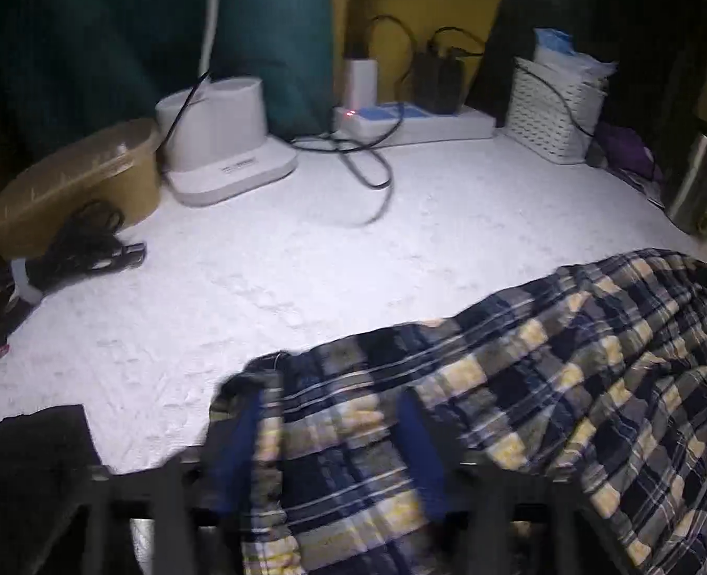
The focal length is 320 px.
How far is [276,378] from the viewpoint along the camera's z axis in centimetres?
11.6

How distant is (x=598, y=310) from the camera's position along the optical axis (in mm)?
139

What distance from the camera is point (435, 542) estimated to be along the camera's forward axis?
3.13 inches

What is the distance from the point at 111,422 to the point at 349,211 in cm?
18.4

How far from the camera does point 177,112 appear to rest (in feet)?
0.62

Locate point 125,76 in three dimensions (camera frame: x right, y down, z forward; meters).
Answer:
(-0.190, -0.190, 0.176)

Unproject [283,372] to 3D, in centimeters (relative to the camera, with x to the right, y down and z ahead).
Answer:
(-2.7, 3.4, 12.0)

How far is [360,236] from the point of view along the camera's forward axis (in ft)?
0.62

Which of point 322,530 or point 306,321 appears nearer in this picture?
point 322,530

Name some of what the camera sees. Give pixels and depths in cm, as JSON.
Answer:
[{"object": "white textured desk", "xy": [313, 259], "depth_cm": 17.2}]

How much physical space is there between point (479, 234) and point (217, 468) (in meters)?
0.20

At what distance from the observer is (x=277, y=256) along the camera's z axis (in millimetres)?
174

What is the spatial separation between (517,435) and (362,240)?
0.13 metres

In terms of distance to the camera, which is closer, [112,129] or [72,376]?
[72,376]

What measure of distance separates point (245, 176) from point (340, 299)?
0.439 feet

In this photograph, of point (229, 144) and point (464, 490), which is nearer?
point (464, 490)

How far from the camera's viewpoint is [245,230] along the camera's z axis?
18.9 cm

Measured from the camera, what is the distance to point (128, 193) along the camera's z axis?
174 mm
